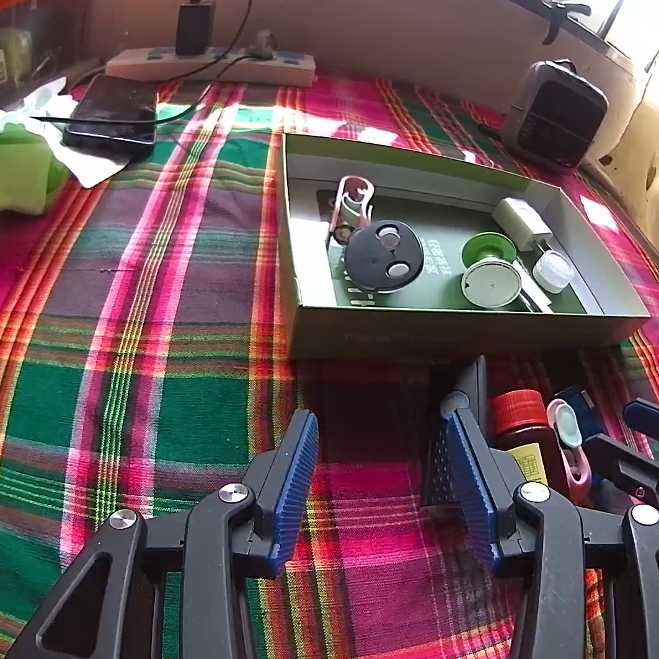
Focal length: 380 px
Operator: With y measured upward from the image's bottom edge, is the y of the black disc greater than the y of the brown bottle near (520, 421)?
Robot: Yes.
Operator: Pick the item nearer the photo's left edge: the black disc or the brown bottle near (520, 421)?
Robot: The black disc.
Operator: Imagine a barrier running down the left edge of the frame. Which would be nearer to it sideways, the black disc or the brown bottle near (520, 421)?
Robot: The black disc.
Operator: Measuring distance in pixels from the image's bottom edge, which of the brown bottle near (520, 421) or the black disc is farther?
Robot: The black disc.
